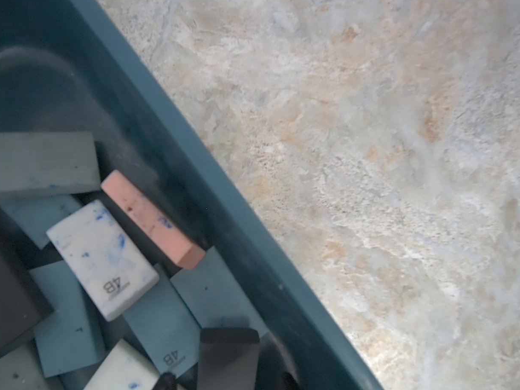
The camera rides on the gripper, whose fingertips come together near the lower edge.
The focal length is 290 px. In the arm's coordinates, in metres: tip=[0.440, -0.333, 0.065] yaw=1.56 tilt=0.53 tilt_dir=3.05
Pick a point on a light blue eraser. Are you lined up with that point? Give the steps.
Light blue eraser: pixel (161, 320)
Where the gripper would land: (225, 358)
Error right in the picture: about -0.027 m
Error up in the picture: about 0.012 m
Picture right, in the arm's axes = (cos(yaw), sin(yaw)) = (cos(1.56), sin(1.56)) = (0.011, 1.000)
Picture up, in the arm's axes = (-sin(yaw), cos(yaw)) = (-1.000, 0.011)
Move = error right * picture right + error up * picture up = -0.027 * (0.011, 1.000) + 0.012 * (-1.000, 0.011) = (-0.012, -0.027) m
New position = tip + move = (0.440, -0.333) + (-0.012, -0.027) = (0.428, -0.360) m
Distance to move = sqrt((-0.012)^2 + (-0.027)^2) = 0.030 m
Lined up (within 0.02 m)? 0.030 >= 0.02, so no
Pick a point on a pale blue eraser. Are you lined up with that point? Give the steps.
Pale blue eraser: pixel (212, 294)
Where the gripper would land: (225, 358)
Error right in the picture: about -0.005 m
Error up in the picture: about 0.022 m
Picture right, in the arm's axes = (cos(yaw), sin(yaw)) = (cos(1.56), sin(1.56)) = (0.011, 1.000)
Picture up, in the arm's axes = (-sin(yaw), cos(yaw)) = (-1.000, 0.011)
Move = error right * picture right + error up * picture up = -0.005 * (0.011, 1.000) + 0.022 * (-1.000, 0.011) = (-0.022, -0.005) m
New position = tip + move = (0.440, -0.333) + (-0.022, -0.005) = (0.418, -0.338) m
Distance to move = sqrt((-0.022)^2 + (-0.005)^2) = 0.023 m
Lined up (within 0.02 m)? 0.023 >= 0.02, so no
